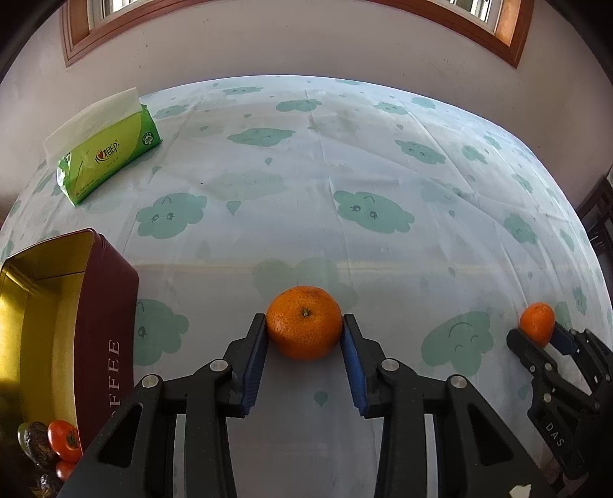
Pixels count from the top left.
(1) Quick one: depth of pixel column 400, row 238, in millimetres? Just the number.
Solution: 167
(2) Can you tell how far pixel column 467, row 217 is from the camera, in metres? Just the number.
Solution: 0.186
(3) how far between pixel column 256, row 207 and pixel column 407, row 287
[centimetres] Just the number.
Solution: 12.2
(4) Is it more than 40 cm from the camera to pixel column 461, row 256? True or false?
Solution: false
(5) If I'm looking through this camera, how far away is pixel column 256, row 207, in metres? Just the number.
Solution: 0.172
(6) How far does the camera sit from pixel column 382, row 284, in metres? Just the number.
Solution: 0.146
